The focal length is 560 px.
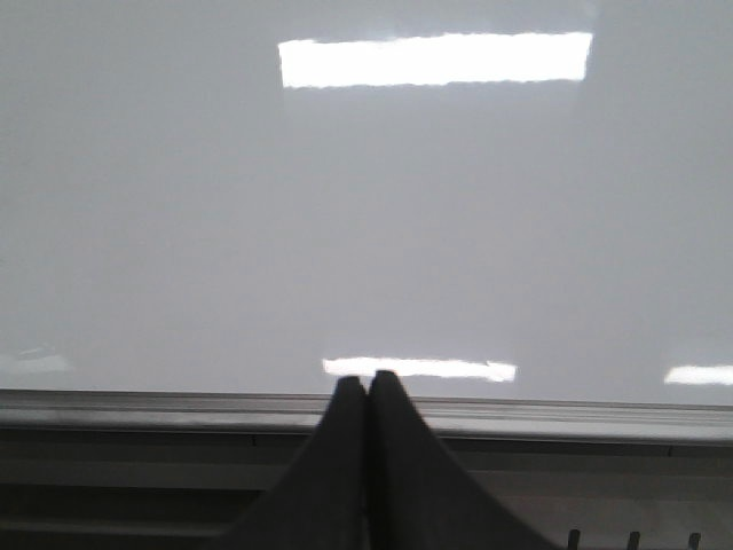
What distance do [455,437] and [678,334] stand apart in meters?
0.14

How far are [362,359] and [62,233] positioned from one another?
201mm

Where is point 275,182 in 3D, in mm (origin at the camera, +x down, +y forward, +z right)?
(-49, 345, -59)

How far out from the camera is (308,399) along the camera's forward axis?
1.055 ft

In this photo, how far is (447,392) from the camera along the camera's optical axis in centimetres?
32.0

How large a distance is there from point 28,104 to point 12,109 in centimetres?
1.0

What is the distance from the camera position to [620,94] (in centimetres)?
34.1

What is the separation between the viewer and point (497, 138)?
0.34 metres

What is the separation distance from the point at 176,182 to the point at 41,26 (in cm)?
12.9

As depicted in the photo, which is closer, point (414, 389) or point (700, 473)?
point (414, 389)

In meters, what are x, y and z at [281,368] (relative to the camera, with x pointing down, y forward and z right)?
(0.061, 0.326, -0.052)

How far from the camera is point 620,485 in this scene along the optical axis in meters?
0.37

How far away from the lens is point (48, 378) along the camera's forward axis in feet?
1.08

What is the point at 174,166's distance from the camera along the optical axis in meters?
0.35

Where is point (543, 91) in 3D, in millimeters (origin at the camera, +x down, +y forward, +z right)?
(-104, 342, 105)

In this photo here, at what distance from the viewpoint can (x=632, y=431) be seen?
1.010ft

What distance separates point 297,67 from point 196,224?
115 millimetres

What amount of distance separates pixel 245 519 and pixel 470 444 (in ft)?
0.90

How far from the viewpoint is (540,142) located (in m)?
0.34

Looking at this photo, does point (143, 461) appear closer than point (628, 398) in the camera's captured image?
No
